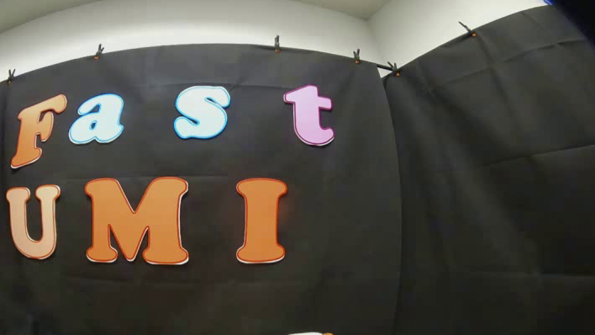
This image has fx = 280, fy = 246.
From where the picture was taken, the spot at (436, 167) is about 901 mm away.
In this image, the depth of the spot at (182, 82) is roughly 918 mm.
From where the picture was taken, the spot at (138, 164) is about 787 mm away.
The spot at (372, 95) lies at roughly 1137 mm from the camera.
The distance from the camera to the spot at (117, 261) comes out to 678 mm.
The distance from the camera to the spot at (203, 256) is 770 mm.
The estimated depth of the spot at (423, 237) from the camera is 875 mm.
